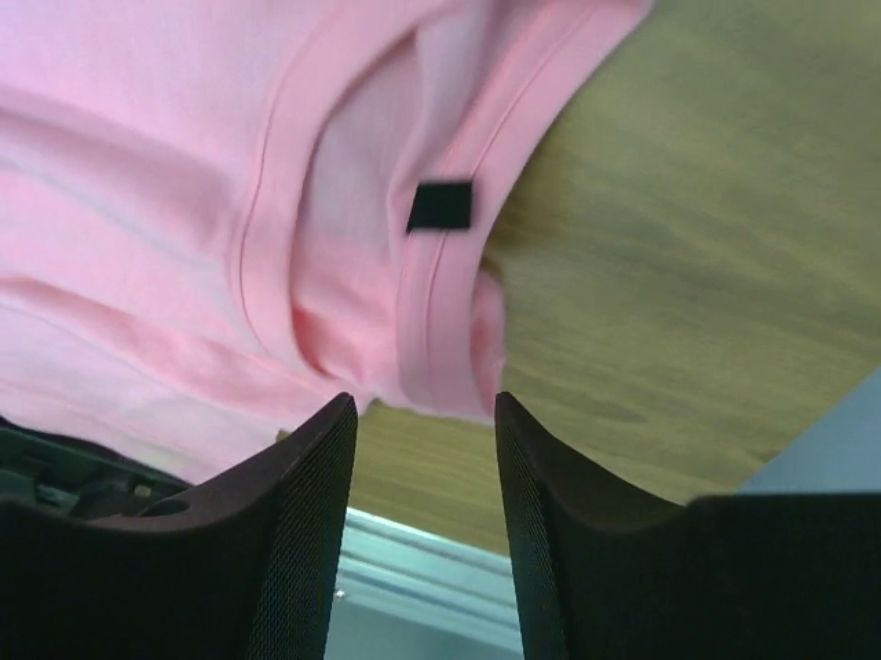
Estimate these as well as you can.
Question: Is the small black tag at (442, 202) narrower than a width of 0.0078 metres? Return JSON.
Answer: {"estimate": false}

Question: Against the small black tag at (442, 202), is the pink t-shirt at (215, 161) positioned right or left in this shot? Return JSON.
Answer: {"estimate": "left"}

